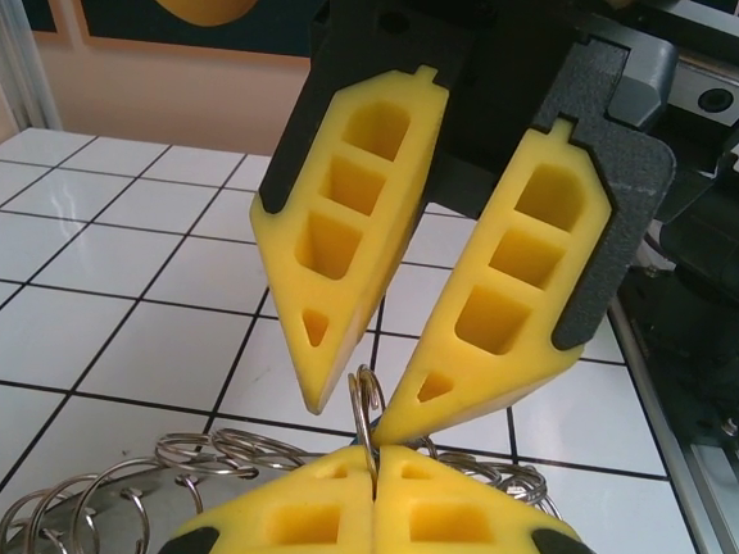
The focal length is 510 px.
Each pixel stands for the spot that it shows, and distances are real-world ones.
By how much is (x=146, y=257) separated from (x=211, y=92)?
0.304 metres

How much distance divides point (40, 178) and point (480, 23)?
0.608 metres

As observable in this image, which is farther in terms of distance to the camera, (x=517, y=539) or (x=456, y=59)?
(x=456, y=59)

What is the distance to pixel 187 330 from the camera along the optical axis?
15.57 inches

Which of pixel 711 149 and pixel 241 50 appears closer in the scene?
pixel 711 149

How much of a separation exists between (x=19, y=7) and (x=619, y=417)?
2.621 feet

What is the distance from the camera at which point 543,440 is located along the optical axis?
0.337m

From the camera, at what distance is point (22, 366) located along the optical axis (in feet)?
1.163

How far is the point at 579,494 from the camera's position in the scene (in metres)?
0.307

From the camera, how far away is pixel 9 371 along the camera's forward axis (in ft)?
1.150

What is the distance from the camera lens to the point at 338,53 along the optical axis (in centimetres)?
9.7

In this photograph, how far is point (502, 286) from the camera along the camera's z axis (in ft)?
0.290

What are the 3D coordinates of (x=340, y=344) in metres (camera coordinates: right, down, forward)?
(-0.005, 0.012, 0.090)

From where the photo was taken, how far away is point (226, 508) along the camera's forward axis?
0.226 ft

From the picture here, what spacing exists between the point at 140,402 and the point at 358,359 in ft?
0.506

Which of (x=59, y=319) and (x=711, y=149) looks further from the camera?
(x=59, y=319)

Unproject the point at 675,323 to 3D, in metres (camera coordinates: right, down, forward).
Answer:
(0.235, 0.036, 0.387)
